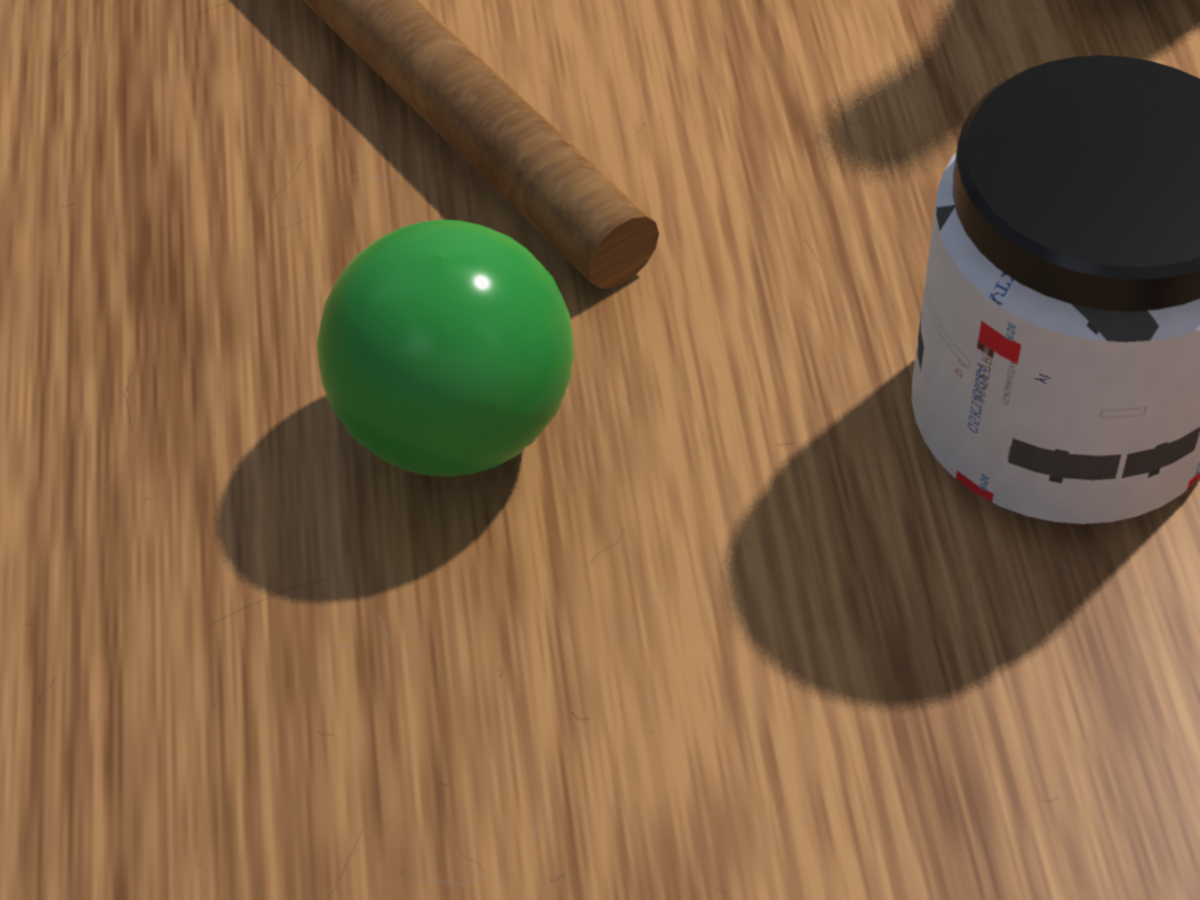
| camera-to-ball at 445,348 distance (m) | 0.571 |
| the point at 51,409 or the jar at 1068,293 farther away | point at 51,409 |
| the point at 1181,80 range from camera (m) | 0.570 |
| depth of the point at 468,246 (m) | 0.583 |
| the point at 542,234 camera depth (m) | 0.664 |
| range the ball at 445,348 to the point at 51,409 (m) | 0.132 |
